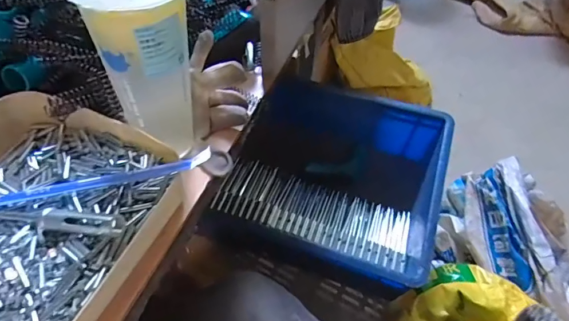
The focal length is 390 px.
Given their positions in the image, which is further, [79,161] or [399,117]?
[399,117]

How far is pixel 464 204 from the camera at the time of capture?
0.87 meters

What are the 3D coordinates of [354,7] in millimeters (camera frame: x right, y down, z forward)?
(133, -288, 738)

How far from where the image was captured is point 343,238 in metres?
0.63

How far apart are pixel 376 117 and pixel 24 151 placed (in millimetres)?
536

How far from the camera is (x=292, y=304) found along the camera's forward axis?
0.48 metres

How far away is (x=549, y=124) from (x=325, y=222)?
1.25 metres

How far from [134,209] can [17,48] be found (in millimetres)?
218

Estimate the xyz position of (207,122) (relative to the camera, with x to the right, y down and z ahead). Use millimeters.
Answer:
(-86, -42, 434)

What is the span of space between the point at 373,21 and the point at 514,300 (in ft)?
1.75

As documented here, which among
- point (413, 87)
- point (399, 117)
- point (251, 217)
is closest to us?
point (251, 217)

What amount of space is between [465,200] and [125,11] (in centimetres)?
81.0

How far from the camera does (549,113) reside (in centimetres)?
149.1

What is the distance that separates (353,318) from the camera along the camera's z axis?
0.66m

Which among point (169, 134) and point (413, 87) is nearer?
point (169, 134)

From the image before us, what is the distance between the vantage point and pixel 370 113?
2.302 ft

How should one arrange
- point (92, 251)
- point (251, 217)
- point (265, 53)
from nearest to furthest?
point (92, 251) → point (265, 53) → point (251, 217)

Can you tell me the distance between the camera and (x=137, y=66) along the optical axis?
30.3 cm

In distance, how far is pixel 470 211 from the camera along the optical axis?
2.785ft

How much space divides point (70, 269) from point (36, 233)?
5.7cm

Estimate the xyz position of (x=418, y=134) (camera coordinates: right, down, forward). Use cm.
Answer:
(24.6, -4.7, 71.9)

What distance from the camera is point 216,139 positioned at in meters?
0.43

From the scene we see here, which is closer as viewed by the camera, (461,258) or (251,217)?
(251,217)
